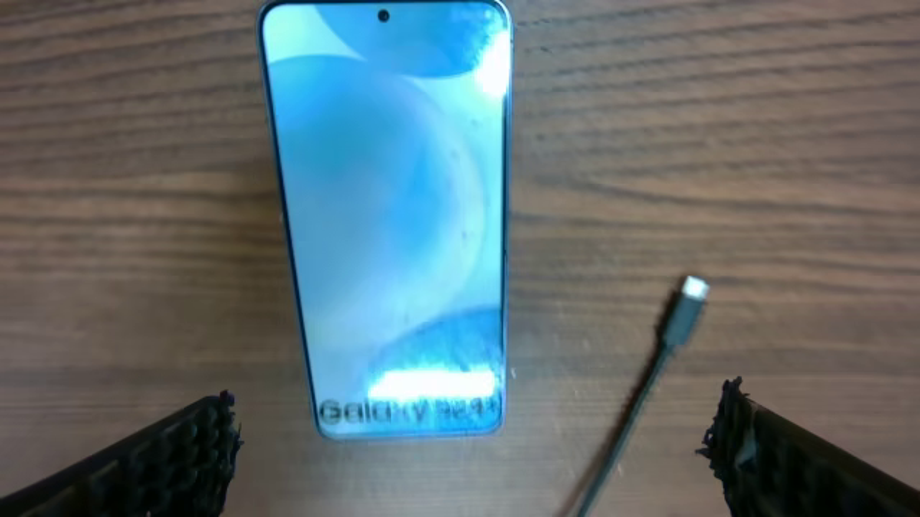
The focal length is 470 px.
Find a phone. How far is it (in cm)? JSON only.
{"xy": [388, 72], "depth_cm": 14.2}
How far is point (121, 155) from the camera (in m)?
0.154
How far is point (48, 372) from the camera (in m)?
0.179
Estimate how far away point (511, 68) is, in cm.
14.5
